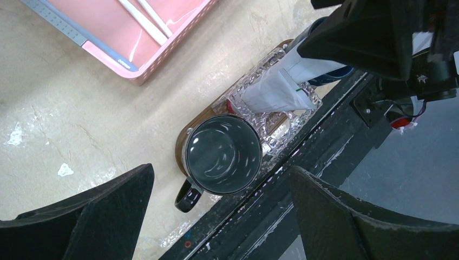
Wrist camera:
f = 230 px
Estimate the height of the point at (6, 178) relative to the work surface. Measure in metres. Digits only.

0.00

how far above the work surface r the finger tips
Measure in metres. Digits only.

0.22

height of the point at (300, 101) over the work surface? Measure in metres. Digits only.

0.18

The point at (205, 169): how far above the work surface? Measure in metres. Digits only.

0.04

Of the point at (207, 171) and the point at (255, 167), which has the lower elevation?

point at (207, 171)

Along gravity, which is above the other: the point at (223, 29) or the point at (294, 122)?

point at (294, 122)

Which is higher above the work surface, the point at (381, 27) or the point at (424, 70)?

point at (381, 27)

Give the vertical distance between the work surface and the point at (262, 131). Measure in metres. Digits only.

0.11

